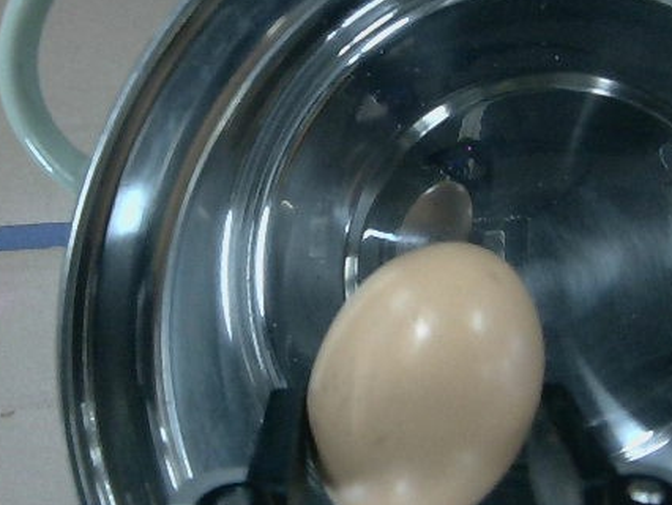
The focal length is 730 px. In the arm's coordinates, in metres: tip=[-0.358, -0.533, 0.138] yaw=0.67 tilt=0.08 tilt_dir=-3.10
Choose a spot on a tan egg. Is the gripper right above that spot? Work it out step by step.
Tan egg: at (425, 390)
Spot straight below the gripper: (415, 431)
Gap right in the picture ≈ 0.001 m
Gap up in the picture ≈ 0.014 m
Picture right, in the arm's axes = (cos(yaw), sin(yaw)) = (cos(0.67), sin(0.67)) = (0.784, 0.621)
Picture up, in the arm's axes = (-sin(yaw), cos(yaw)) = (-0.621, 0.784)
Move = gap right × picture right + gap up × picture up = 0.001 × (0.784, 0.621) + 0.014 × (-0.621, 0.784) = (-0.008, 0.012) m
Target = tip + move = (-0.358, -0.533) + (-0.008, 0.012) = (-0.366, -0.521) m
Distance to move = √((-0.008)² + 0.012²) = 0.014 m
Lined up (within 0.02 m)? 0.014 < 0.02, so yes
